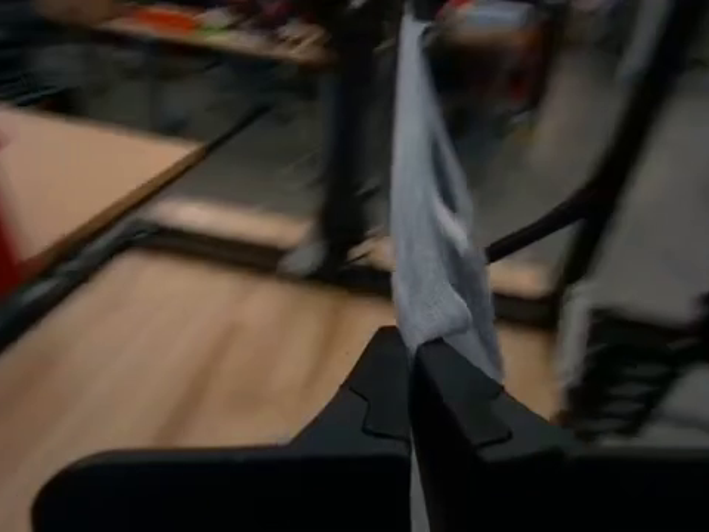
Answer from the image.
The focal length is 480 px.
Say the depth of the point at (432, 303).
4.0 inches
Say the depth of the point at (573, 285).
27.6 inches
Say the depth of the point at (334, 387).
25.0 inches
Say the depth of the point at (195, 296).
30.2 inches
Say the depth of the point at (90, 210).
35.7 inches
Say the depth of the point at (216, 90).
161.7 inches
Is the point at (251, 429) less than 10 inches out from the lens? True or false?
False
What is the true 3D distance from the point at (251, 429) to the point at (90, 210)?
22.8 inches
